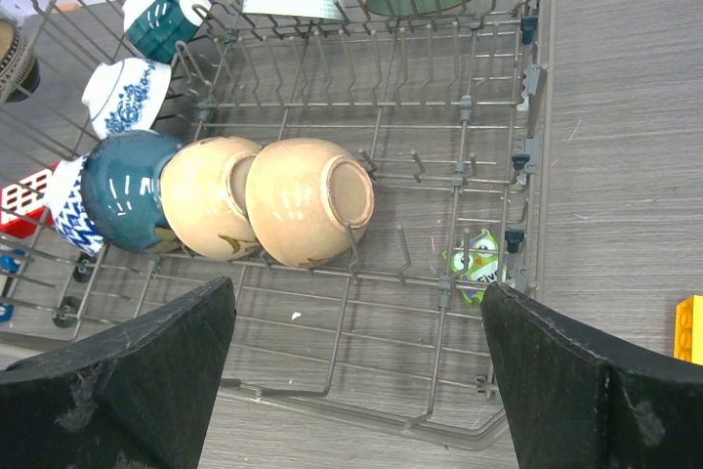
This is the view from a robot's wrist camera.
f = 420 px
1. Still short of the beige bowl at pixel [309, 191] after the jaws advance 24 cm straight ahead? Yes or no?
No
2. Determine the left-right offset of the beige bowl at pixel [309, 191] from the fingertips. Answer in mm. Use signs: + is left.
40
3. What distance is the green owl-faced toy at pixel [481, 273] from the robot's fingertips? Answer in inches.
9.9
